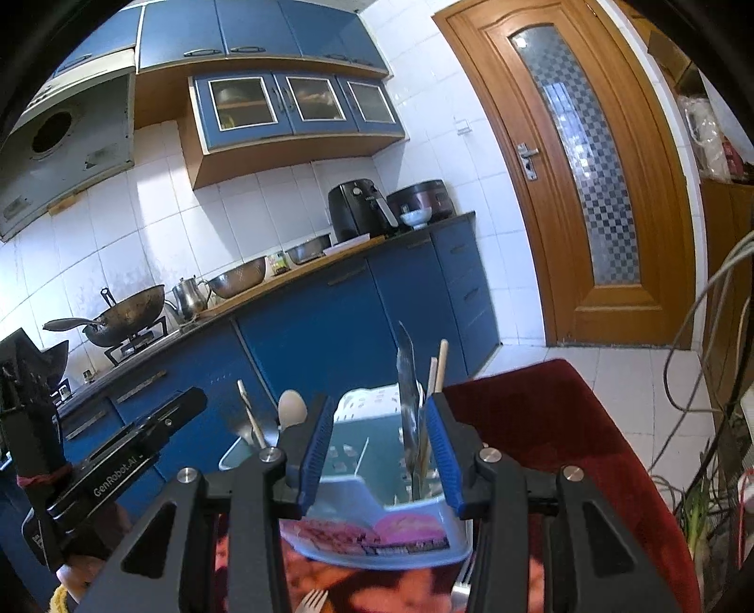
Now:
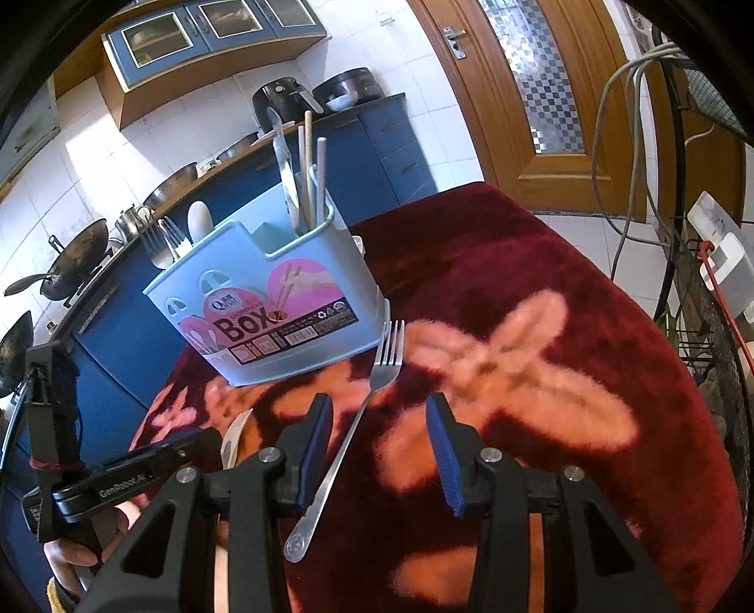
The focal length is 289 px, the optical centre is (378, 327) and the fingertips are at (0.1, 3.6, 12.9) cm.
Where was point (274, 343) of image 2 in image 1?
[363, 550]
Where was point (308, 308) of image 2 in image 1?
[409, 539]
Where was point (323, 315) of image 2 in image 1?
[421, 544]
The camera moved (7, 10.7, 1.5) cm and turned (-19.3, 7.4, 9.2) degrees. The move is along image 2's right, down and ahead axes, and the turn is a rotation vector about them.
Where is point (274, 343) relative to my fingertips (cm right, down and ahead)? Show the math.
In image 1: (363, 550)
Lens distortion: too large to triangulate
Depth ≈ 23.2 cm
Right of the camera ≈ -8.7 cm
Down from the camera ≈ 1.4 cm
Offset = (right, down, depth) - fingertips = (-8.7, 1.4, 23.2) - (0.1, 3.6, 12.9) = (-8.8, -2.2, 10.3) cm
Is that point where the fingertips would close? no
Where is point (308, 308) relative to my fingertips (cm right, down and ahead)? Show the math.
In image 1: (409, 539)
Lens distortion: too large to triangulate
Depth ≈ 21.1 cm
Right of the camera = (x - centre x) · depth / focal length = (308 - 378) · 21.1 / 289 = -5.1 cm
Down from the camera = (y - centre y) · depth / focal length = (308 - 327) · 21.1 / 289 = -1.4 cm
Offset = (right, down, depth) - fingertips = (-5.1, -1.4, 21.1) - (0.1, 3.6, 12.9) = (-5.2, -5.0, 8.2) cm
Is that point where the fingertips would close? no
